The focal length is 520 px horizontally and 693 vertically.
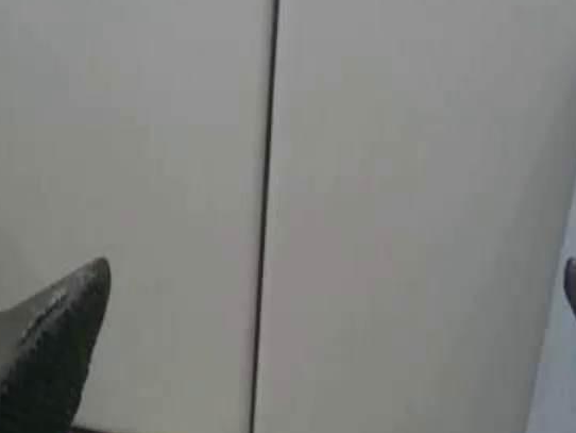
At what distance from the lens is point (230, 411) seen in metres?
0.81

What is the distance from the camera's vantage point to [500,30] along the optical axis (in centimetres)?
60.6

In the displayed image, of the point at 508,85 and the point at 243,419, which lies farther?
the point at 243,419

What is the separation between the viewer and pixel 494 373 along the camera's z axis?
28.01 inches

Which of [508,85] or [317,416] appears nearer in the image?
[508,85]

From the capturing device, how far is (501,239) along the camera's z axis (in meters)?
0.67

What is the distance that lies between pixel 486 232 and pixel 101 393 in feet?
2.04

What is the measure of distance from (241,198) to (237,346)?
177 mm

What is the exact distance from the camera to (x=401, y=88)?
2.108 ft

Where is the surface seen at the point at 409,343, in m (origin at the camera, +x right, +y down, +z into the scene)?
(0.172, 0.134, 0.725)

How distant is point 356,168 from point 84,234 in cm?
40.7

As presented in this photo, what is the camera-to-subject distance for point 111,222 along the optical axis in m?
0.76

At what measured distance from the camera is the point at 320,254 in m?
0.72

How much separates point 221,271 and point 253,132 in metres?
0.16

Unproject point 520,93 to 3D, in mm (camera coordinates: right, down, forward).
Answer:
(275, -109, 618)

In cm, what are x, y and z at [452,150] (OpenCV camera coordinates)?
(20.5, -6.1, 64.9)

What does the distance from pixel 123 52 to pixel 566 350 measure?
0.62m

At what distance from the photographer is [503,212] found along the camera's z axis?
2.152ft

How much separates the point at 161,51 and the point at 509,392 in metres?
0.59

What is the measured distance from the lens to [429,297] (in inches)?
27.63
